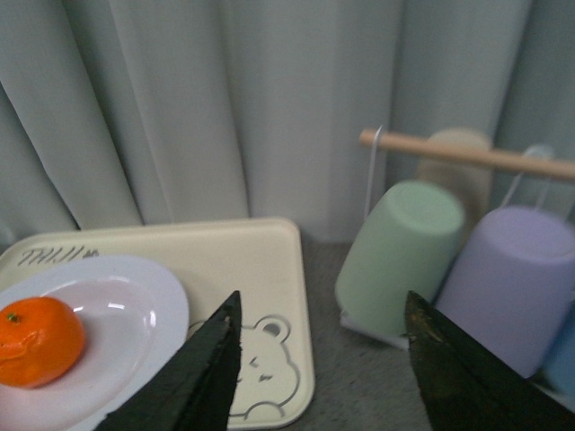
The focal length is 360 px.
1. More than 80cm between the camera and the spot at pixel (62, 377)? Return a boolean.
false
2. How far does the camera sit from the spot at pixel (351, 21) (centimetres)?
around 31.5cm
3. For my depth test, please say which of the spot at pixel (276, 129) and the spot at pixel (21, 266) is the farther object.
the spot at pixel (21, 266)
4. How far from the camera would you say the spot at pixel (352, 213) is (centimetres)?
around 43.8cm
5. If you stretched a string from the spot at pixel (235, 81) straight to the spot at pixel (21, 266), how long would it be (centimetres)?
around 37.8cm
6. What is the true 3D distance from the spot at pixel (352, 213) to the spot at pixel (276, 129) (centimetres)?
around 13.6cm
